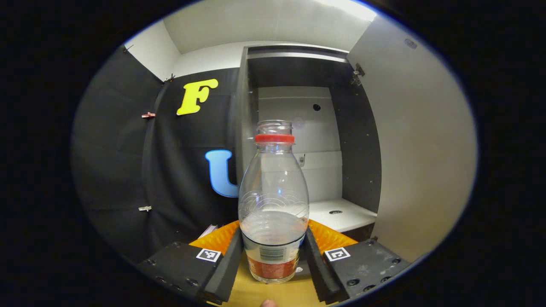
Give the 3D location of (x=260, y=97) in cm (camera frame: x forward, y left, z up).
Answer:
(59.4, 5.4, 30.6)

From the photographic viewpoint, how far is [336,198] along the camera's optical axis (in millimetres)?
545

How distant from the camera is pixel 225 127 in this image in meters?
0.748

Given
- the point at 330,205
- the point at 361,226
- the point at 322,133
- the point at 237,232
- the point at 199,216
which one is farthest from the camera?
the point at 199,216

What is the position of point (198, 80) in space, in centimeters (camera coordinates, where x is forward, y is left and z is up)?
(77.2, 56.0, 63.9)

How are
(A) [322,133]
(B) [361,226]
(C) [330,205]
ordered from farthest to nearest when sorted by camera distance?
1. (A) [322,133]
2. (C) [330,205]
3. (B) [361,226]

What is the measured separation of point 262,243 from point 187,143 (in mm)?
818

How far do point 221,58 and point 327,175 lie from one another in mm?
1267

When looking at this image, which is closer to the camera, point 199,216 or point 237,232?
point 237,232

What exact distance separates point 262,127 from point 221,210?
75.5cm

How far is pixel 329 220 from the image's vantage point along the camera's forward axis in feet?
1.097

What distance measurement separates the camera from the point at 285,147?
0.101 m

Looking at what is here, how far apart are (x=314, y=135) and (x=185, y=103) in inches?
33.75

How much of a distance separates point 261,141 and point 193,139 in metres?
0.777

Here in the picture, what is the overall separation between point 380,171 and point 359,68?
0.371 metres

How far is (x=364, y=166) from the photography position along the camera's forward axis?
372 millimetres

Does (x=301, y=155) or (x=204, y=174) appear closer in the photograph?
(x=301, y=155)

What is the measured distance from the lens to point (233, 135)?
0.744m

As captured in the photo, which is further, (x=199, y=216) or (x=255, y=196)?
(x=199, y=216)

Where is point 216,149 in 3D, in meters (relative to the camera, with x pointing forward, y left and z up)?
(0.724, 0.312, 0.034)

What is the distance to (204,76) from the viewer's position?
783mm

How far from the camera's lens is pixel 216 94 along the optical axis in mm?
775

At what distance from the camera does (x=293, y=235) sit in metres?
0.090
